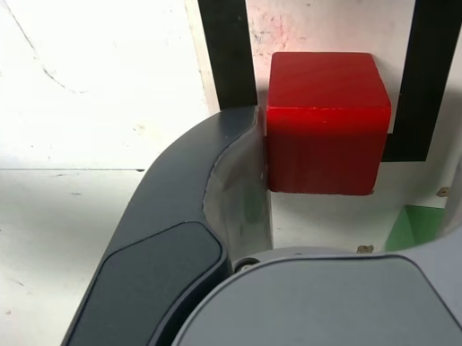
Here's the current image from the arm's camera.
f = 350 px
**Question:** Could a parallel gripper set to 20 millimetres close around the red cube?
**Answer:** Nope

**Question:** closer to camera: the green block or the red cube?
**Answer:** The red cube

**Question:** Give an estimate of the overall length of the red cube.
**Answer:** 54 millimetres

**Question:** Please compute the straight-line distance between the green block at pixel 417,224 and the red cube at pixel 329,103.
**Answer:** 115 millimetres

